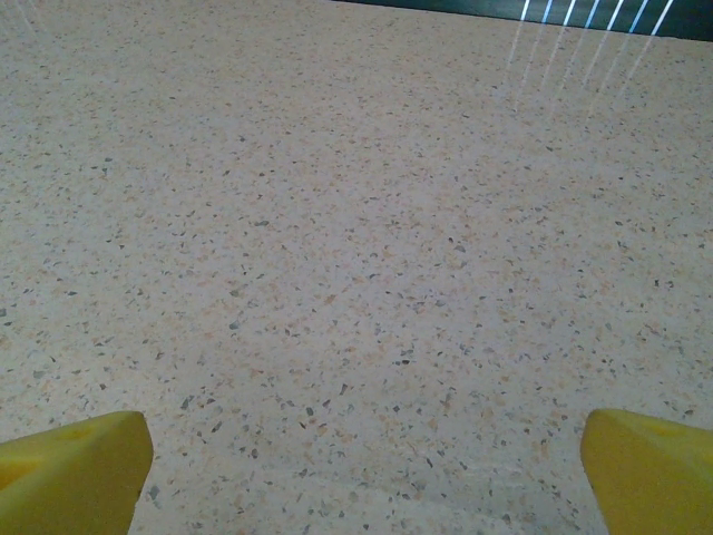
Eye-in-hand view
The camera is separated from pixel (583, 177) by 10.0in.
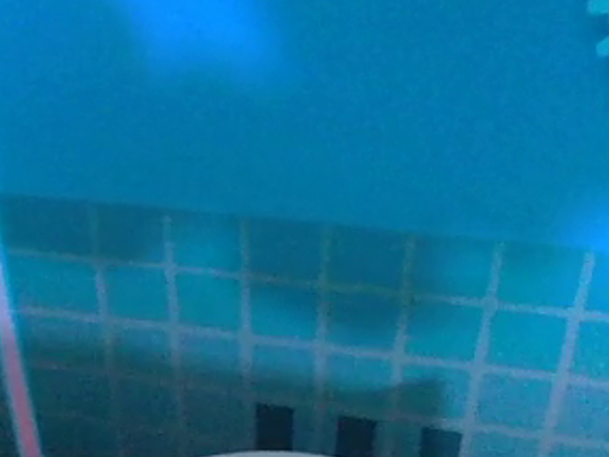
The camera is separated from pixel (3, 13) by 14.2in.
